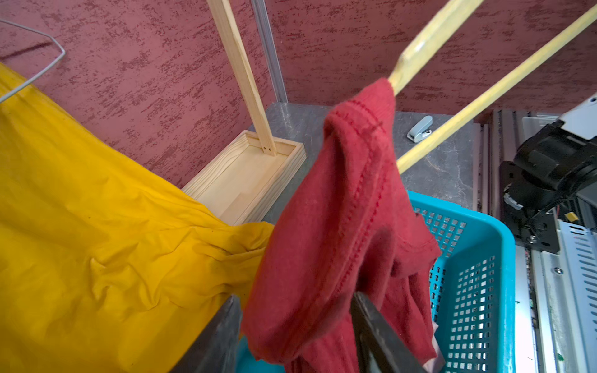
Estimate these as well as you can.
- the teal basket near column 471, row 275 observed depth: 31.5 centimeters.
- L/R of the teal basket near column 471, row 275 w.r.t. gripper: Right.
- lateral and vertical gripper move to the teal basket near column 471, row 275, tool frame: Right by 26.4 centimeters / down by 16.8 centimeters.
